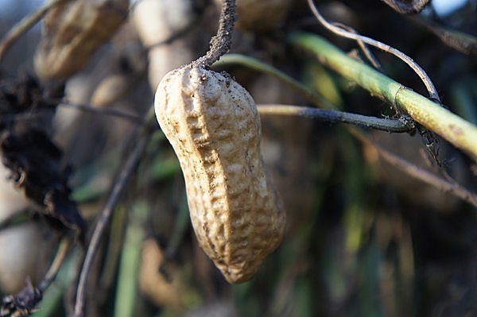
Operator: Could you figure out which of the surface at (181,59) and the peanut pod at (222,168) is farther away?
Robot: The surface at (181,59)
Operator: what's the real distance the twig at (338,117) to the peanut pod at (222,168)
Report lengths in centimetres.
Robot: About 2.5 cm
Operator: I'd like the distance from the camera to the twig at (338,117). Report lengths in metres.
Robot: About 0.191 m
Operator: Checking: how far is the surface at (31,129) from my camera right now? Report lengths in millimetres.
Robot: About 242 mm
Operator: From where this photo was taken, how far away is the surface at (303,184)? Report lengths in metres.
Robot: About 0.278 m
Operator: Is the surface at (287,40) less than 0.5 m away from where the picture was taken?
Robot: Yes
